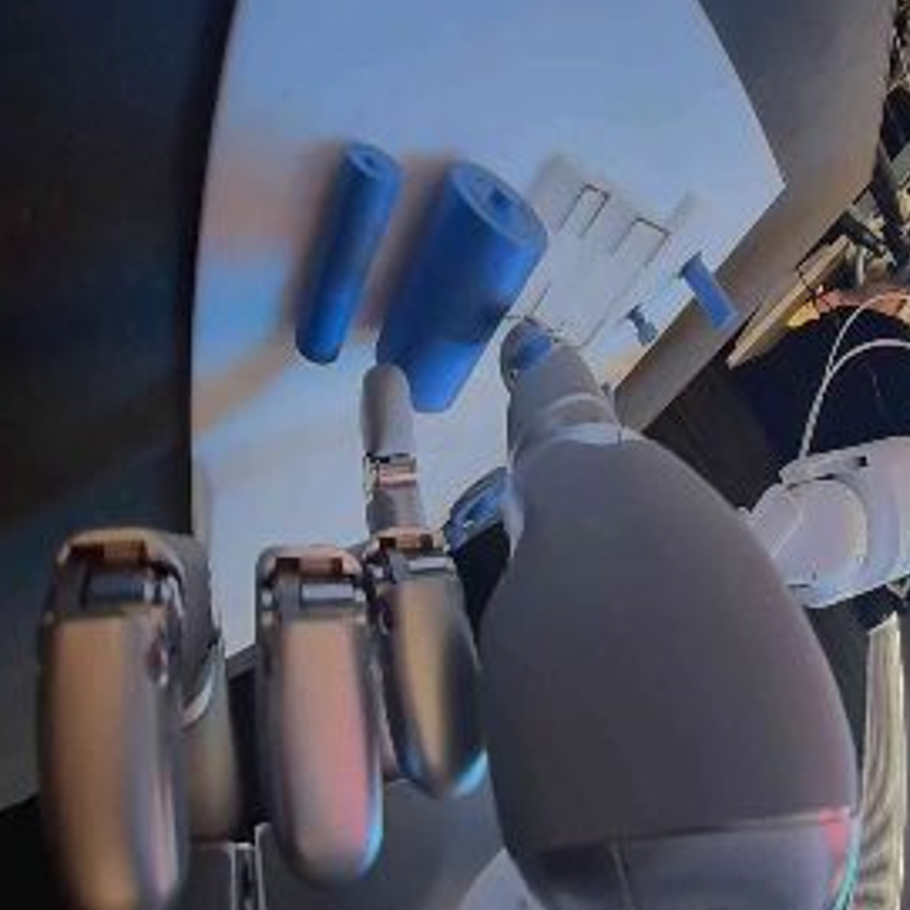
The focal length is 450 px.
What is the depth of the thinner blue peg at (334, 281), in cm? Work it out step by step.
Physical span ≈ 4.8 cm
Opposite edges: (310, 356), (378, 152)
Span in pixels = √((378 - 310)² + (356 - 152)²) = 215 px
Distance from the camera = focal length × physical span / span in pixels = 450 × 4.8 / 215 = 10.0 cm
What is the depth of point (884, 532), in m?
0.303
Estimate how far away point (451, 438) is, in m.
0.265
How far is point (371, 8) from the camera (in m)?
0.068
